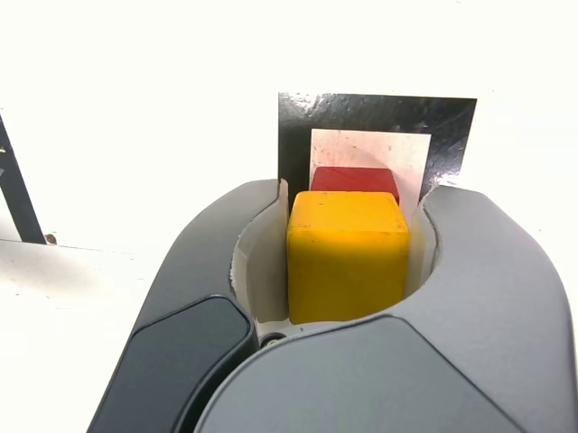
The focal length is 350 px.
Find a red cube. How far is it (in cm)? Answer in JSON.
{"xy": [328, 178], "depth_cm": 18.0}
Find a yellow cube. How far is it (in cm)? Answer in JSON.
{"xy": [348, 238], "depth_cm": 10.8}
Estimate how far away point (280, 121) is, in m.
0.19
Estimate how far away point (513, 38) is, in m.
0.16
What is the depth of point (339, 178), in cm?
17.9
